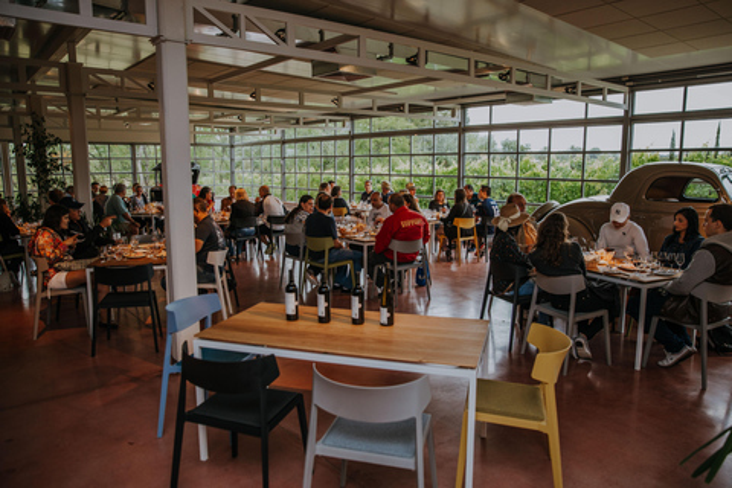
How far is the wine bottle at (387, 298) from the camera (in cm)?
295.5
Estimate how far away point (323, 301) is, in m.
3.03
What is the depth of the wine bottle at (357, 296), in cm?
299.1
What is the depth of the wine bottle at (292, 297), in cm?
311.1
